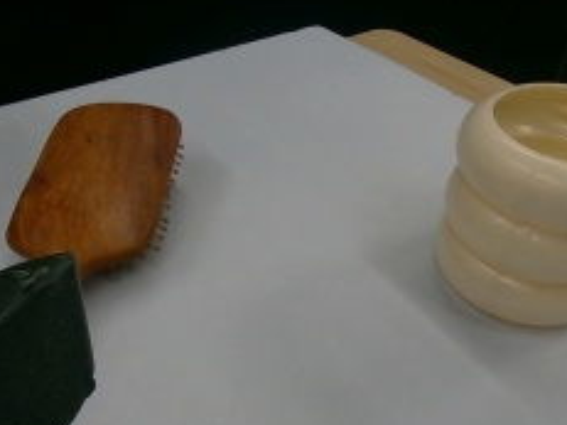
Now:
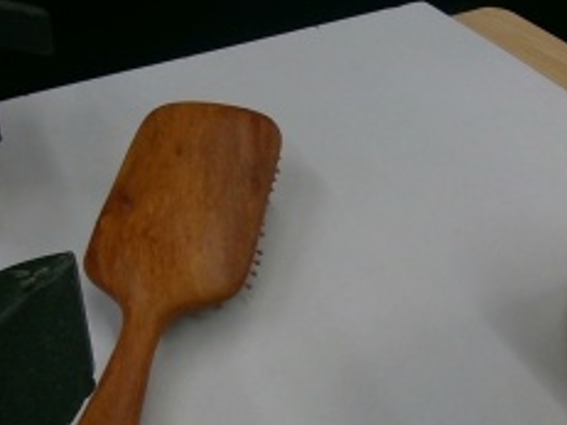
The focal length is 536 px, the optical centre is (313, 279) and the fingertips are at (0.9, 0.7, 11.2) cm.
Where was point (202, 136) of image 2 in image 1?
[109, 127]
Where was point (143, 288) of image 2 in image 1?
[58, 248]
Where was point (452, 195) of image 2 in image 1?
[338, 170]
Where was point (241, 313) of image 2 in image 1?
[152, 273]
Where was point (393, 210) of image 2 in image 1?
[287, 184]
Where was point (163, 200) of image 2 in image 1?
[75, 178]
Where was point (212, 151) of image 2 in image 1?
[118, 137]
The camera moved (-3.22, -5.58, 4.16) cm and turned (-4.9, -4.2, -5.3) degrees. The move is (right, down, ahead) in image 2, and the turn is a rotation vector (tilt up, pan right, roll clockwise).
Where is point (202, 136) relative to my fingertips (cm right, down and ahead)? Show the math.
In image 1: (109, 127)
Lens distortion: small
With the camera's turn undone = (109, 127) rotated by (4.9, 4.2, 5.3) degrees = (164, 64)
Parallax in y = 64 - 136 = -72 px
Pixels from centre = 64 - 279 = -215 px
Depth = (focal length * move down - pixels from centre * move ahead) / parallax = (536 * (-5.58) - (-215) * 4.16) / (-72) = (-2990.88 - (-894.4)) / (-72) = -2096.48 / (-72) = 29.1 cm
Right of the camera = (x - centre x) * depth / focal length = (202 - 313) * 29.1 / 536 = -6.0 cm
Down from the camera = (y - centre y) * depth / focal length = (136 - 279) * 29.1 / 536 = -7.8 cm
From the fingertips = (right, down, depth) - fingertips = (-6.0, -7.8, 29.1) - (0.9, 0.7, 11.2) = (-6.9, -8.5, 17.9) cm
Between the fingers? no
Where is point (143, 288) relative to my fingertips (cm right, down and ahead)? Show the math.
In image 1: (58, 248)
Lens distortion: small
With the camera's turn undone = (58, 248) rotated by (4.9, 4.2, 5.3) degrees = (108, 182)
Parallax in y = 182 - 288 = -106 px
Pixels from centre = 182 - 279 = -97 px
Depth = (focal length * move down - pixels from centre * move ahead) / parallax = (536 * (-5.58) - (-97) * 4.16) / (-106) = (-2990.88 - (-403.52)) / (-106) = -2587.36 / (-106) = 24.4 cm
Right of the camera = (x - centre x) * depth / focal length = (143 - 313) * 24.4 / 536 = -7.7 cm
Down from the camera = (y - centre y) * depth / focal length = (288 - 279) * 24.4 / 536 = 0.4 cm
From the fingertips = (right, down, depth) - fingertips = (-7.7, 0.4, 24.4) - (0.9, 0.7, 11.2) = (-8.6, -0.3, 13.2) cm
Between the fingers? no
